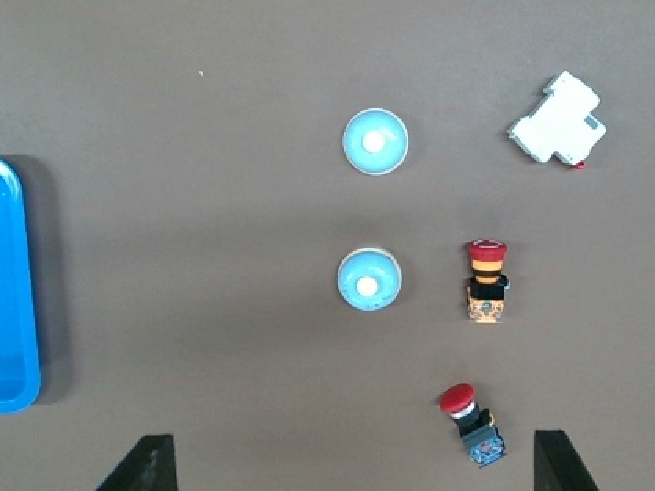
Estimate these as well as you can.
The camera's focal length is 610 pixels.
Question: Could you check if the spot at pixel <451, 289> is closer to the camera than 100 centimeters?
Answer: Yes

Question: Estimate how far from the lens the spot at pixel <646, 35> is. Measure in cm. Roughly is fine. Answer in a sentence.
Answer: The estimated depth of the spot at pixel <646, 35> from the camera is 54 centimeters.

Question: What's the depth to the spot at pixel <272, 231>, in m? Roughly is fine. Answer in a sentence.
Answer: In this image, the depth of the spot at pixel <272, 231> is roughly 0.62 meters.

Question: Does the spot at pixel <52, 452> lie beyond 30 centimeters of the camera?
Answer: Yes

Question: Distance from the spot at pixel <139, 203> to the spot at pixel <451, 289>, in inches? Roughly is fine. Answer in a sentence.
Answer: The distance of the spot at pixel <451, 289> from the spot at pixel <139, 203> is about 13 inches.

